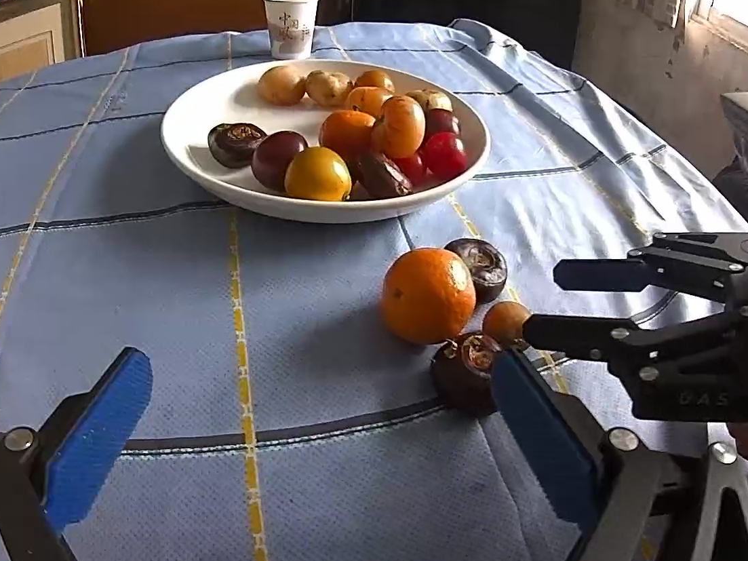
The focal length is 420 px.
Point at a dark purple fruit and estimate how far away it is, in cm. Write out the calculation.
Pixel: (276, 151)
Opposite edges: (262, 183), (289, 131)
Size in pixels = √((289 - 262)² + (183 - 131)²) = 59 px
True size ≈ 3.8 cm
Depth = focal length × true size / size in pixels = 420 × 3.8 / 59 = 27.1 cm
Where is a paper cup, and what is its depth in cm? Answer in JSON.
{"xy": [291, 11], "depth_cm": 46.6}
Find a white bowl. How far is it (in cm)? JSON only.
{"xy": [226, 96], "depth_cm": 37.4}
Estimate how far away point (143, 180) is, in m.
0.304
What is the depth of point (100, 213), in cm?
27.3
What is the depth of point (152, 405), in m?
0.172
